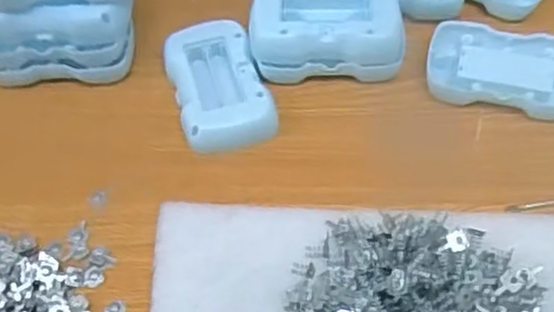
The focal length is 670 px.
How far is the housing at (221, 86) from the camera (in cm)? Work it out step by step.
Edges: (202, 22), (237, 148)
True size: about 7.6 cm
Size in the image = sqrt((237 - 202)^2 + (148 - 22)^2) = 131 px
Depth = focal length * true size / size in the image = 670 * 7.6 / 131 = 38.9 cm
